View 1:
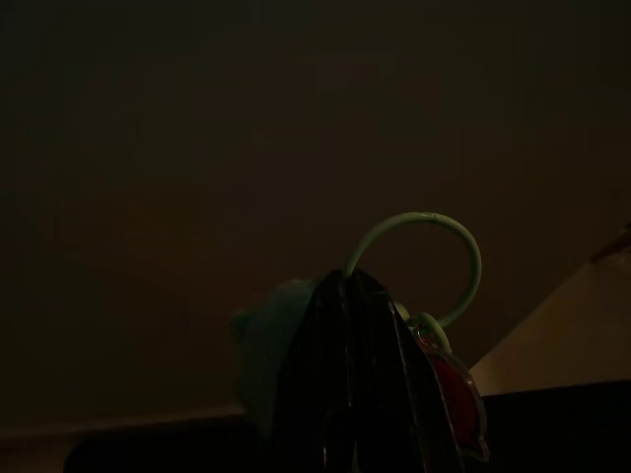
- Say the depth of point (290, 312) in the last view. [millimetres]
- 106 mm
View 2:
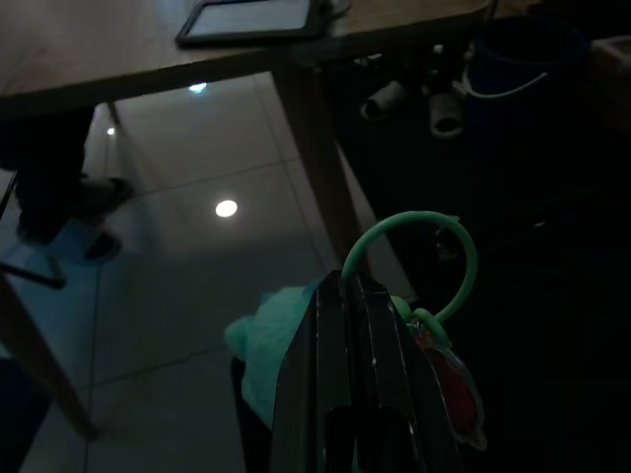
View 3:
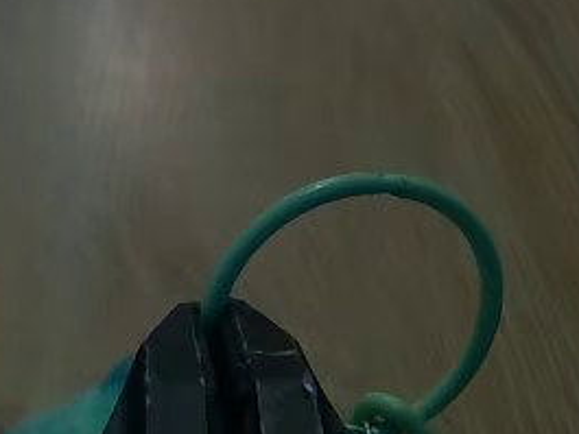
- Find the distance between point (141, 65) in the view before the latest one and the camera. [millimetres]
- 255 mm
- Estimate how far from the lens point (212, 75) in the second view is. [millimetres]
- 258 mm
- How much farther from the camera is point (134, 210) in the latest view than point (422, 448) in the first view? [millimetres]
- 139 mm
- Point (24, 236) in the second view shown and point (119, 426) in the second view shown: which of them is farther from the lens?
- point (24, 236) in the second view shown
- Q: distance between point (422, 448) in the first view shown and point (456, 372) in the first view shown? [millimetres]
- 37 mm
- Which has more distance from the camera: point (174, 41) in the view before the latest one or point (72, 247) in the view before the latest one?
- point (72, 247) in the view before the latest one
